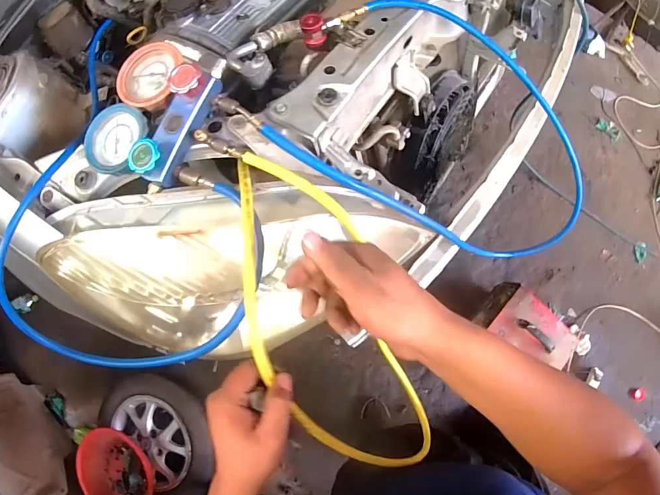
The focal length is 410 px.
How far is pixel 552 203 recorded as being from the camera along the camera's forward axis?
153.3 centimetres

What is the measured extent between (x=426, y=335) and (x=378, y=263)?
0.227 feet

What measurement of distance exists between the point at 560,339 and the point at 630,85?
1621 millimetres

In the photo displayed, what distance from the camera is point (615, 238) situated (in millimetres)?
1485

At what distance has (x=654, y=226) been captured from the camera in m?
1.471

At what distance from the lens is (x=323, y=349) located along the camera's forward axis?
1.378 metres

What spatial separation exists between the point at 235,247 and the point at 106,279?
147 millimetres

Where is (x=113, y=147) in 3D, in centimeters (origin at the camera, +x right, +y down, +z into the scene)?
(-24.5, -11.9, 40.3)

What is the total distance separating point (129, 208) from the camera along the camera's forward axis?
401 millimetres

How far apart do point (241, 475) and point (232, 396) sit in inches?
3.14

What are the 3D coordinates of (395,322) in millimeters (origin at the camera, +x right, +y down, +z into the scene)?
(51, 58, 308)

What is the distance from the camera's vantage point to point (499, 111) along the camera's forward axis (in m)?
1.663

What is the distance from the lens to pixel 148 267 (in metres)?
0.391

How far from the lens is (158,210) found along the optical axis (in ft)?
1.326

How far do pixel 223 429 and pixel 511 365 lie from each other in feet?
0.876

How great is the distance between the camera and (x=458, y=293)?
1.453 metres

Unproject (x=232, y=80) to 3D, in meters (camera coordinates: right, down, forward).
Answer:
(-0.156, -0.264, 0.585)
